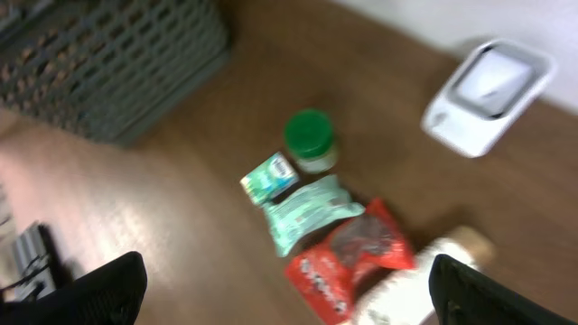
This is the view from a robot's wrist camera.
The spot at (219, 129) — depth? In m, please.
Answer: 0.558m.
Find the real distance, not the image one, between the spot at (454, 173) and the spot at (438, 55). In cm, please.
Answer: Just about 21.9cm.
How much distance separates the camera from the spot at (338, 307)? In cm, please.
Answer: 33.7cm or so.
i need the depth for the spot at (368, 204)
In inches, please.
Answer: I'd say 16.7in.
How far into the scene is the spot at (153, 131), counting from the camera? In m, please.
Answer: I'd estimate 0.601m.
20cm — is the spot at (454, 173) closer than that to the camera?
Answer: no
